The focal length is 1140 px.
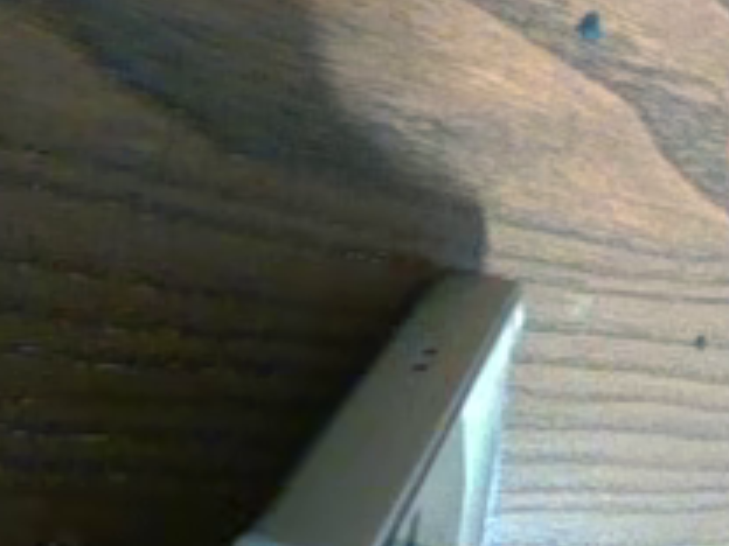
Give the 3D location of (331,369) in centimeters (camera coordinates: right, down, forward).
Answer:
(-0.3, 0.9, 11.1)

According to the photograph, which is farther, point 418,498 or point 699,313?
point 699,313

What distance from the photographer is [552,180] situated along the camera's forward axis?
0.402ft

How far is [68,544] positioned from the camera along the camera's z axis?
9.7 centimetres

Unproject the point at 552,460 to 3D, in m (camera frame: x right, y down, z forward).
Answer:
(0.022, 0.023, 0.141)

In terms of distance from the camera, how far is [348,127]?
0.102 meters

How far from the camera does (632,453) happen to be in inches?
6.01

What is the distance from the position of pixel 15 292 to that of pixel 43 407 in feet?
0.036

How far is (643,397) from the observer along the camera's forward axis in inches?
5.90

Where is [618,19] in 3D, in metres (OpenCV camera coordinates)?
(0.026, -0.027, 0.120)

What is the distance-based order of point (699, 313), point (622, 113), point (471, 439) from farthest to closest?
point (699, 313)
point (622, 113)
point (471, 439)

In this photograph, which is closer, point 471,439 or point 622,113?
point 471,439

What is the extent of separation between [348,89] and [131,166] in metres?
0.022

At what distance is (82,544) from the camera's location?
99 mm

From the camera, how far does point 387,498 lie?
0.271 feet

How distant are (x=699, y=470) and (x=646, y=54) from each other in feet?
0.224

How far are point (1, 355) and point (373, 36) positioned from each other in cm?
4.2

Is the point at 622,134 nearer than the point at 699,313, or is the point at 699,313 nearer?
the point at 622,134

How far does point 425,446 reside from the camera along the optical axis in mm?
89

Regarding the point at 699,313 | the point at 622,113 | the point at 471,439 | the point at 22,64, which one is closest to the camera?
the point at 22,64

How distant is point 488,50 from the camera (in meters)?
0.110

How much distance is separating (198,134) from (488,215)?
0.038m
